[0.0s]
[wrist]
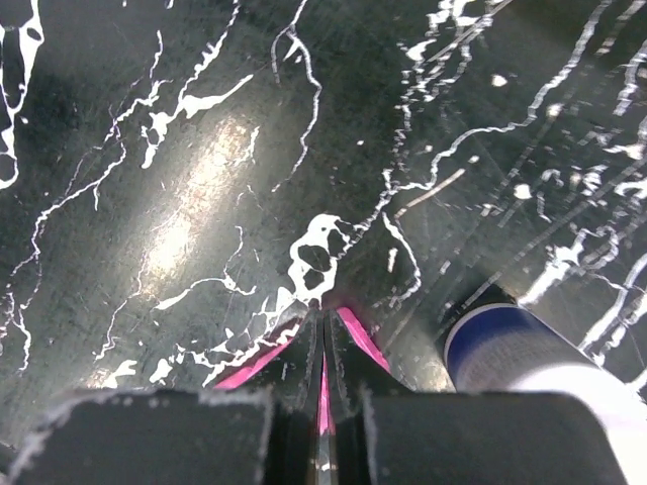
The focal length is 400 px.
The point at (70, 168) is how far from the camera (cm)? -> about 18.2 cm
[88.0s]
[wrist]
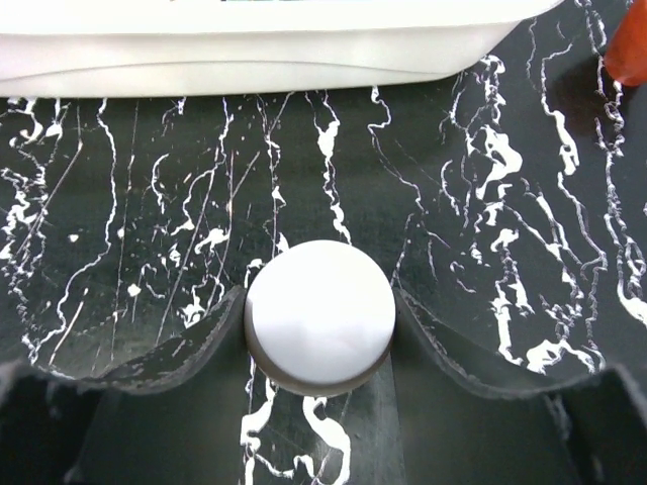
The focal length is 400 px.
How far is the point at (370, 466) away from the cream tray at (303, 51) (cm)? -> about 23.1 cm
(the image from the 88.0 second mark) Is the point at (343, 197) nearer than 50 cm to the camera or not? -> yes
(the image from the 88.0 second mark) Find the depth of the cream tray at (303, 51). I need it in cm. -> about 21.6 cm
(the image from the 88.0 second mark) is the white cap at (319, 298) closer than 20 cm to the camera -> yes
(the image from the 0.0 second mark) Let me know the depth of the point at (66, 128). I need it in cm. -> about 17.9 cm
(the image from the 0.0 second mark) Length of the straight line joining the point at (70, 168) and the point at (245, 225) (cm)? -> about 8.6 cm
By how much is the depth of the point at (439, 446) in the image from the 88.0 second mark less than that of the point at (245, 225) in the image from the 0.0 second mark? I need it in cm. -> 10.0 cm
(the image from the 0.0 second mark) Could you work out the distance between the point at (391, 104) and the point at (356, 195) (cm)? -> about 4.2 cm
